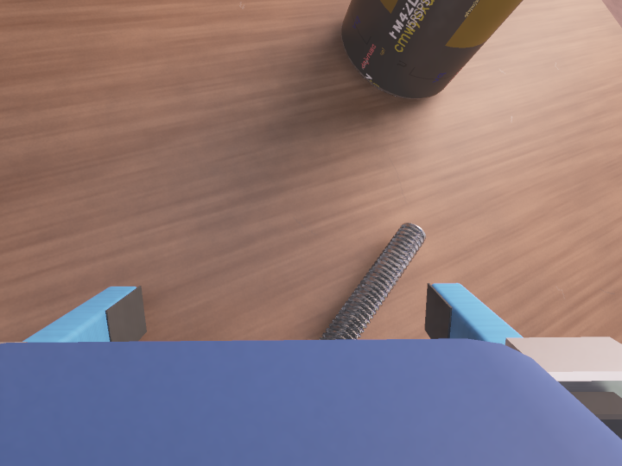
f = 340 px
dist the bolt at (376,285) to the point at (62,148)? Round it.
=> 13 cm
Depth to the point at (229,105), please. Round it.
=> 15 cm
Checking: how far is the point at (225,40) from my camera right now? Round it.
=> 16 cm
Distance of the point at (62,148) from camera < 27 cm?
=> Yes
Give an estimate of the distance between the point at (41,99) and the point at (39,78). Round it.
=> 1 cm
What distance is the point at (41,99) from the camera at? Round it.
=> 13 cm
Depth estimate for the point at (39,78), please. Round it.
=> 13 cm
